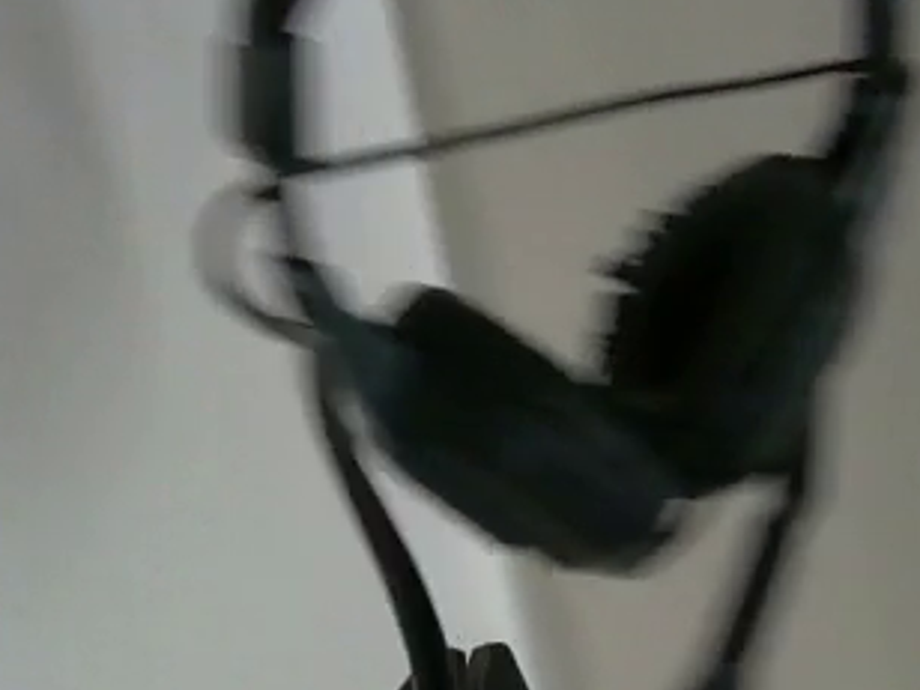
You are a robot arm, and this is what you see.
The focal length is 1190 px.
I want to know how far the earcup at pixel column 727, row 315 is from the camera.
roughly 290 mm

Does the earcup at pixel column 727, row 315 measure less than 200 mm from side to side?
yep

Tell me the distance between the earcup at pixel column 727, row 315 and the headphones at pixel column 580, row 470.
roughly 54 mm

